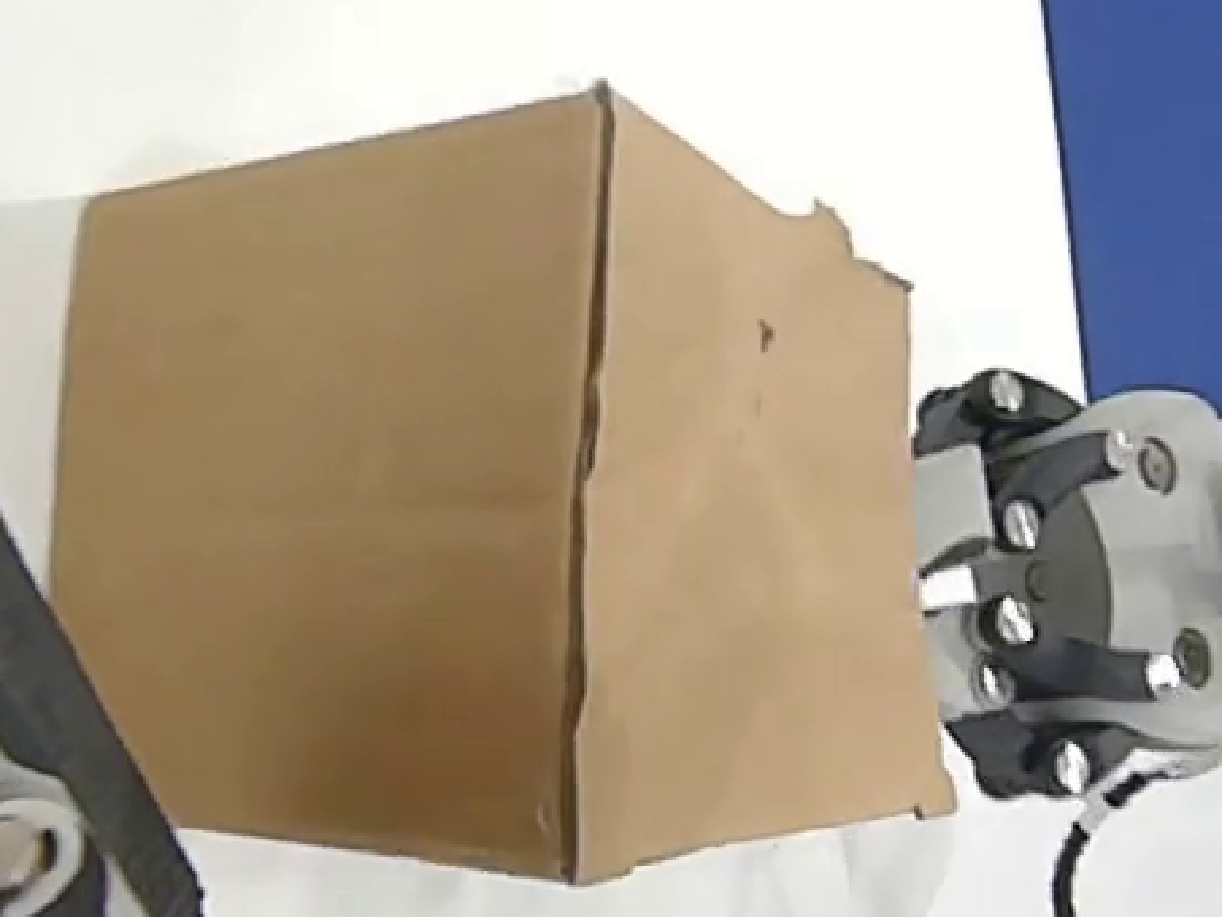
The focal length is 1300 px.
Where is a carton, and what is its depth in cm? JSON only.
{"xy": [469, 518], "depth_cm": 13.2}
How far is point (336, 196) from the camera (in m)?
0.14
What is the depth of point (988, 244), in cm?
51.5
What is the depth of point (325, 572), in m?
0.14
